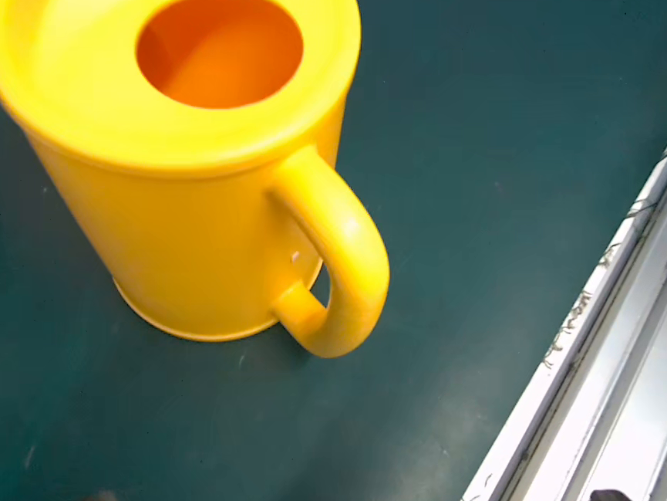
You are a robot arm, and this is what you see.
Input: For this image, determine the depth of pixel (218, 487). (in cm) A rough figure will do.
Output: 20 centimeters
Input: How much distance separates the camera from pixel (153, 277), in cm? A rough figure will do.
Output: 17 centimeters
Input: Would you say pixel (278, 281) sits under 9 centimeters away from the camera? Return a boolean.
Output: false
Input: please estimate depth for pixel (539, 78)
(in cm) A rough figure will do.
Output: 30 centimeters
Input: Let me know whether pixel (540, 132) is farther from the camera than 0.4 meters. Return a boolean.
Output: false
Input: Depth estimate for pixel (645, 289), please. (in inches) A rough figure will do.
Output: 10 inches
